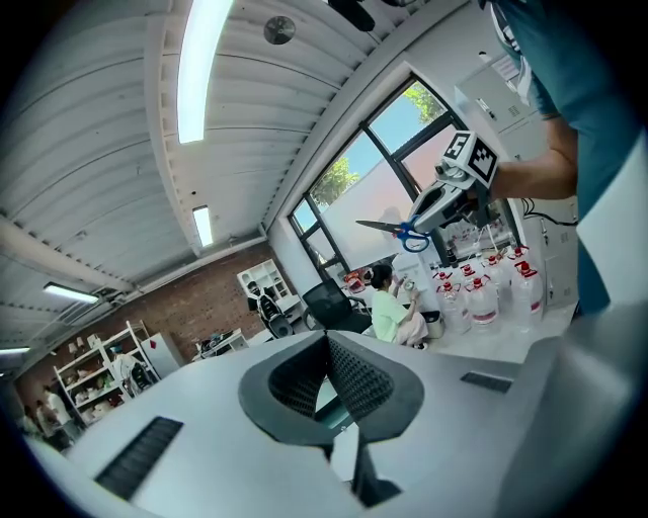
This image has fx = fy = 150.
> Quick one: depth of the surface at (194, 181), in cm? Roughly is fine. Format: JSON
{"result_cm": 167}
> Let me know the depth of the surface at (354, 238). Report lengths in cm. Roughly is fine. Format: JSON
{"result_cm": 309}
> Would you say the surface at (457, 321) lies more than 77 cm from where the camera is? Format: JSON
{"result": true}
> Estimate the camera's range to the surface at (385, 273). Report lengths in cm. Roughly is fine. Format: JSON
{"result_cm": 170}
